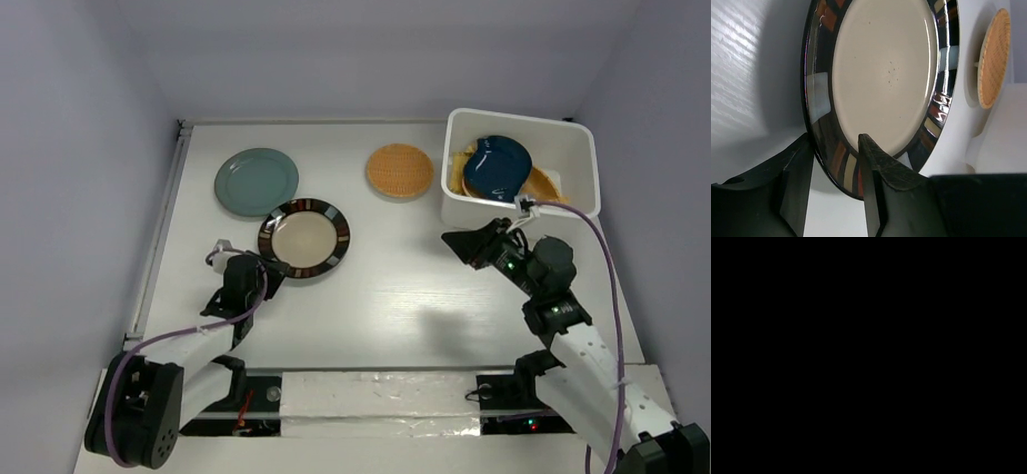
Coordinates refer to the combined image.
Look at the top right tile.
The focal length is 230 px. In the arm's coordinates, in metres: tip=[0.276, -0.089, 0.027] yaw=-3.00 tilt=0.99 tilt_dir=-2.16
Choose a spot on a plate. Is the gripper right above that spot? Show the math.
Plate: at (887, 68)
Going straight down, the gripper lands at: (832, 136)
Gap right in the picture ~ 0.070 m
Gap up in the picture ~ 0.042 m
Picture right, in the arm's axes = (cos(yaw), sin(yaw)) = (cos(-3.00), sin(-3.00)) = (-0.990, -0.141)
Picture up, in the arm's axes = (-sin(yaw), cos(yaw)) = (0.141, -0.990)
Move = gap right * picture right + gap up * picture up = 0.070 * (-0.990, -0.141) + 0.042 * (0.141, -0.990) = (-0.063, -0.051) m
New position = tip + move = (0.276, -0.089) + (-0.063, -0.051) = (0.213, -0.140) m
Length of the move = sqrt((-0.063)**2 + (-0.051)**2) = 0.081 m
Lined up (within 0.02 m)? 0.081 >= 0.02, so no
